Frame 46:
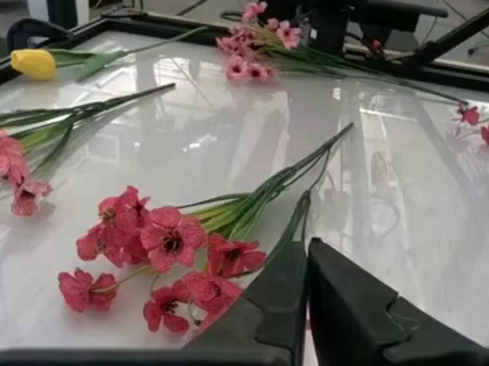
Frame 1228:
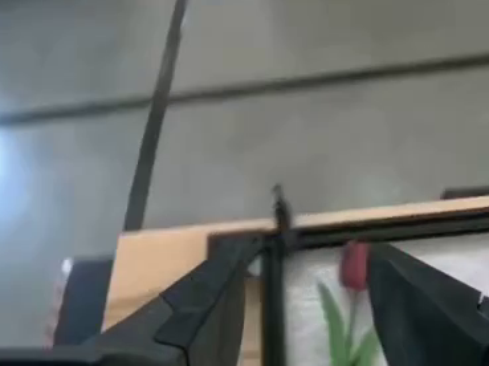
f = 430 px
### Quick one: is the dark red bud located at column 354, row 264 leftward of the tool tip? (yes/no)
no

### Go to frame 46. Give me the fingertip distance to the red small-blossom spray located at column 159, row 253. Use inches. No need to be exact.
roughly 6 inches

